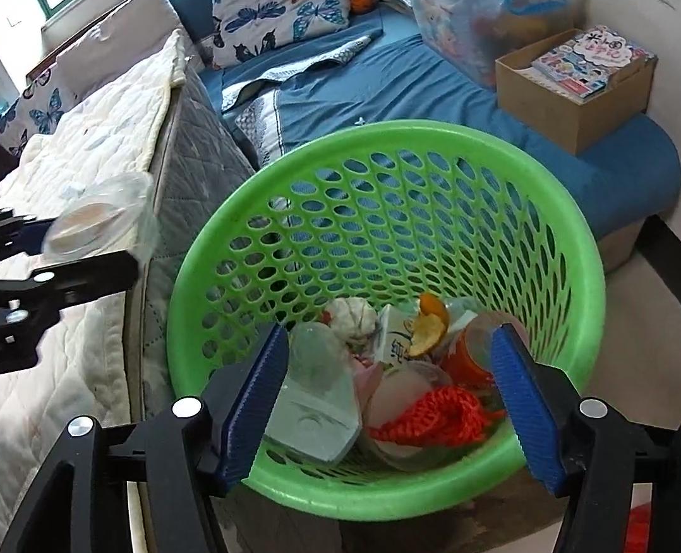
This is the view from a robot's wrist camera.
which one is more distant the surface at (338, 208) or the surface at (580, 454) the surface at (338, 208)
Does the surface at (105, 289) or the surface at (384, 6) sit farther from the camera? the surface at (384, 6)
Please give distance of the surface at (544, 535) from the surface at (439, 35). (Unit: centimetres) 97.0 cm
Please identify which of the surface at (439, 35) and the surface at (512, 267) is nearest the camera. the surface at (512, 267)
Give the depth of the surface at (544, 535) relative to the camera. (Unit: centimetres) 28.4 cm
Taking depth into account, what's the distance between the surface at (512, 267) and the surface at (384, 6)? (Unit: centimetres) 135.1 cm
